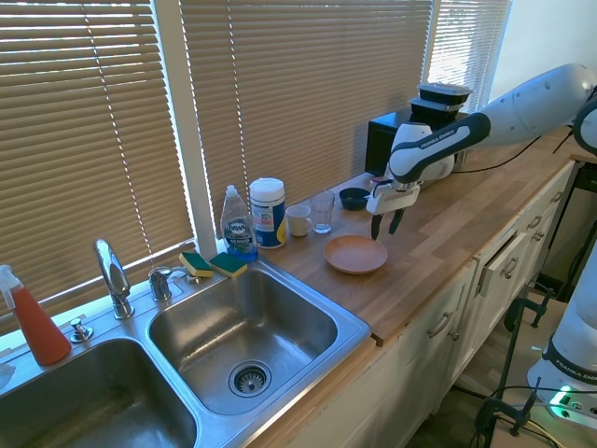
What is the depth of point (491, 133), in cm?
75.4
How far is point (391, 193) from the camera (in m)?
1.046
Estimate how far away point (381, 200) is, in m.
1.031
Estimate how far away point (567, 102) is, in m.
0.660
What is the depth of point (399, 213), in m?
1.137
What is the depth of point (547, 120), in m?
0.695
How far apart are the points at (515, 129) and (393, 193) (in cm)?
37.0
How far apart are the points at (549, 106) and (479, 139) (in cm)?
12.8
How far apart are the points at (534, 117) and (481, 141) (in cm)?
10.0
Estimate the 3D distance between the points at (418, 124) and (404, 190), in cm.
18.8
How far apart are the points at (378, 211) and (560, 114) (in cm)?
47.3
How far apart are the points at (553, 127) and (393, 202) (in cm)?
43.6
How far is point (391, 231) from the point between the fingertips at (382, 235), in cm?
3.9
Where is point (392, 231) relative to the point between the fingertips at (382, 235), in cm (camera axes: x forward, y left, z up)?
1.8, -3.3, 1.1
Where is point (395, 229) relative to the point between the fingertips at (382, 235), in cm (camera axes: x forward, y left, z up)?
0.8, -3.9, 2.0
